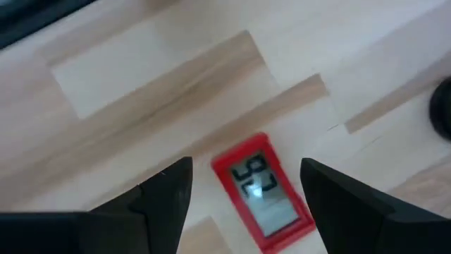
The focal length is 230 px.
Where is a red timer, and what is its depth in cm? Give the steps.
Location: (268, 203)
Opposite edges: (237, 209), (288, 181)
Apparent size = √((288 - 237)² + (209 - 181)²) = 58 px
Physical size ≈ 3.5 cm
Depth = focal length × physical size / apparent size = 230 × 3.5 / 58 = 13.9 cm
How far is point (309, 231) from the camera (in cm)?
14.1
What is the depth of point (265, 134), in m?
0.137
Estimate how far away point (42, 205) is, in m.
0.131
